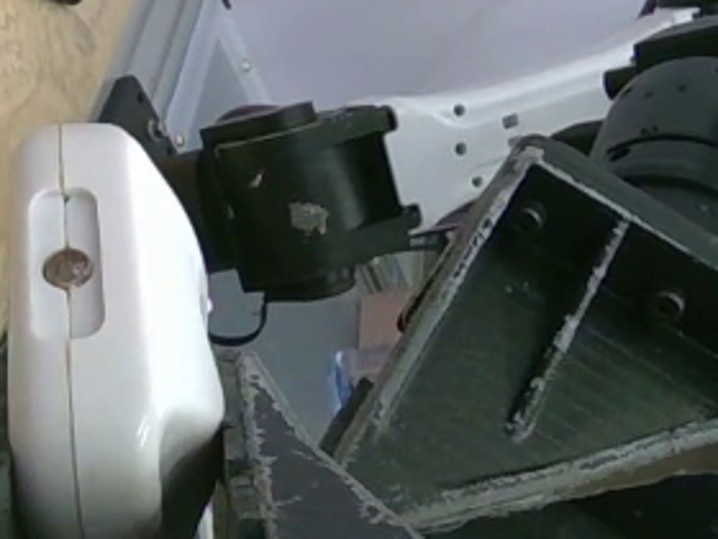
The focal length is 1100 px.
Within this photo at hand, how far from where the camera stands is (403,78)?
0.855 metres

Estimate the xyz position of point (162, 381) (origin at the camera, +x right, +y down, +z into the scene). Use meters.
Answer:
(-0.019, 0.011, 0.105)

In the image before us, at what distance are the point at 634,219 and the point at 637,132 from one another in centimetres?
8.7

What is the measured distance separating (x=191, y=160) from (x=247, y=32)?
33.7 centimetres

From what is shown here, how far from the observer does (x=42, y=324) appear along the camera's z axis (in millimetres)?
105

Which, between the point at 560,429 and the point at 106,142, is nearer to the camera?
the point at 106,142

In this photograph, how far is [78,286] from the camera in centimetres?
10.7

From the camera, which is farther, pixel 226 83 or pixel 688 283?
pixel 226 83

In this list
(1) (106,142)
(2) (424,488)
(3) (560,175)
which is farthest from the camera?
(3) (560,175)

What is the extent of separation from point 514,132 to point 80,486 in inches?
17.86

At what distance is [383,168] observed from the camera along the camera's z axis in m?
0.503

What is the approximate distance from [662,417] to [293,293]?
0.311 m

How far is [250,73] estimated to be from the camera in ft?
2.731

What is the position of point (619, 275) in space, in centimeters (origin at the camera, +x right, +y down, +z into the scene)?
(4.8, 0.1, 21.9)

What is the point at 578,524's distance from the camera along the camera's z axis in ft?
0.835

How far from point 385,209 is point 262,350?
26.1 centimetres

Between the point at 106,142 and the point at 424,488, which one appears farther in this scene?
the point at 424,488

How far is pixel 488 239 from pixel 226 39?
616 mm

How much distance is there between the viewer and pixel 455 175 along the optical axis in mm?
522

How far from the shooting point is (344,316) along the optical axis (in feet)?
3.113

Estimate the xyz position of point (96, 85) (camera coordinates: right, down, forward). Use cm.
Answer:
(-14.3, -9.9, 57.9)

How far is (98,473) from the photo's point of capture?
0.101 metres

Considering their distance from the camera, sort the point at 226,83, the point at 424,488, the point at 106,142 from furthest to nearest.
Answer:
the point at 226,83 → the point at 424,488 → the point at 106,142
